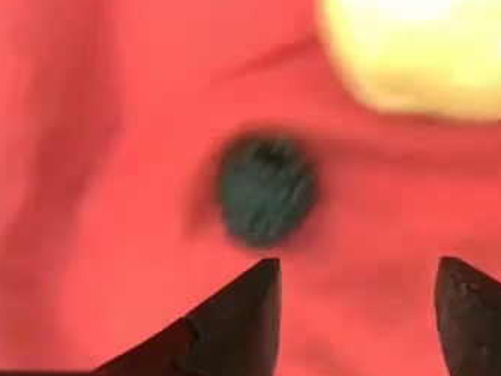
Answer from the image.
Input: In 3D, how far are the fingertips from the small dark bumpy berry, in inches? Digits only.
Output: 1.2
